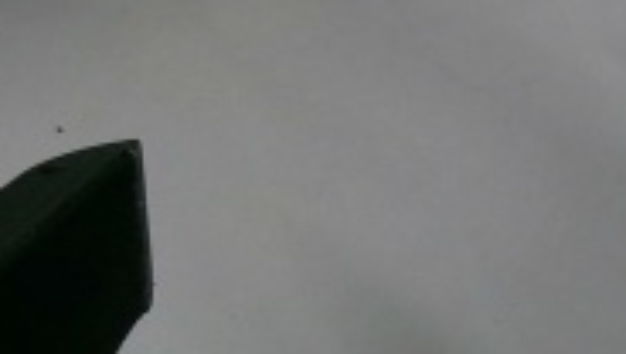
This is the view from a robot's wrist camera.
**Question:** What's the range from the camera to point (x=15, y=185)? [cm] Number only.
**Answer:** 8.8

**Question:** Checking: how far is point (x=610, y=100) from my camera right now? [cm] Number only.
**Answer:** 18.2

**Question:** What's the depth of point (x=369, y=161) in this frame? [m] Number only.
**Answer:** 0.197

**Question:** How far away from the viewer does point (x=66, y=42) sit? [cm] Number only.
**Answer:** 26.6

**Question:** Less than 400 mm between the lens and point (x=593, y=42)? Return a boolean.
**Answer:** True

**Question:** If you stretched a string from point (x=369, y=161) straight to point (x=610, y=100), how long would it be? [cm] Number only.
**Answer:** 6.5

